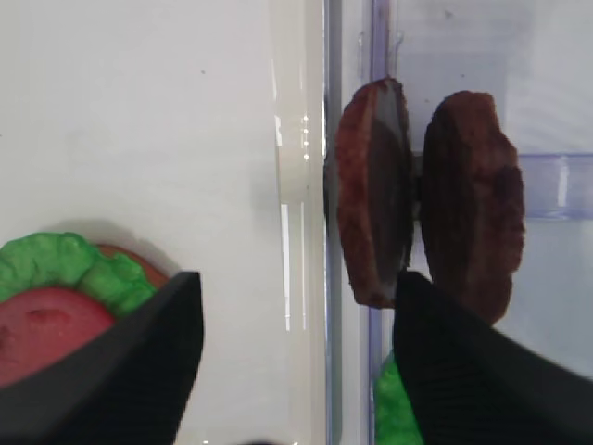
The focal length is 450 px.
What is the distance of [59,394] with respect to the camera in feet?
0.21

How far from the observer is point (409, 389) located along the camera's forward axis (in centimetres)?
11.0

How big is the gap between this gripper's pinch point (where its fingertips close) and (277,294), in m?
0.13

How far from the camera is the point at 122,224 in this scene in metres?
0.25

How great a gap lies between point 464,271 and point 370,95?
6.9cm

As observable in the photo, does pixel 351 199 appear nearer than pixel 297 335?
Yes

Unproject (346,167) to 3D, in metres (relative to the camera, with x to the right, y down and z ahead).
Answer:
(0.016, -0.014, 0.150)

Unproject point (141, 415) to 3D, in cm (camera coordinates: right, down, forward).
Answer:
(-2.7, 3.6, 7.9)

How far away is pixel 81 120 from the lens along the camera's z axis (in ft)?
0.78

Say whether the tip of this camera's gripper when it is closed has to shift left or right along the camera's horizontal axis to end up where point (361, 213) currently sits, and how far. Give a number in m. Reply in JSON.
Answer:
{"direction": "right", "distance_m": 0.021}

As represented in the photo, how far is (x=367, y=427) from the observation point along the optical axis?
0.26 metres

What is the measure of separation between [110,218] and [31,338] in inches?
2.78

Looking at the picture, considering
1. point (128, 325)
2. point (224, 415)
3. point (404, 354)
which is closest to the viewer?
point (128, 325)

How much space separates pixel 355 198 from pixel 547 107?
5.39 inches

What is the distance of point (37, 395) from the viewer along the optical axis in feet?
0.21

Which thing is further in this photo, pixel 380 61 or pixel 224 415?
pixel 224 415

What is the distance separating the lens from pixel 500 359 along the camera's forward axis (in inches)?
3.02

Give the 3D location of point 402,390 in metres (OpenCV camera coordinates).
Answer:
(0.056, 0.099, 0.247)

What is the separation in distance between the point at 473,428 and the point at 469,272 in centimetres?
8.3

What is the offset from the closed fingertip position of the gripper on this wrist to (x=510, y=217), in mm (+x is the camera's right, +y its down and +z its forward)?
(65, -22, 18)

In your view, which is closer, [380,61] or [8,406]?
[8,406]

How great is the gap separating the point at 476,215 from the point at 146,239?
17.6cm

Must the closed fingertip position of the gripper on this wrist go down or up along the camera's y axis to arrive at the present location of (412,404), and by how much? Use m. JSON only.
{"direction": "down", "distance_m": 0.021}

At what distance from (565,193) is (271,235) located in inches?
6.05

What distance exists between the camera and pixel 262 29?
225mm

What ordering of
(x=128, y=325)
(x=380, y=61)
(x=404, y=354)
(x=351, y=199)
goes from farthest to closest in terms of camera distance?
(x=380, y=61) → (x=351, y=199) → (x=404, y=354) → (x=128, y=325)

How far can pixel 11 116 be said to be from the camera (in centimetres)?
24.0
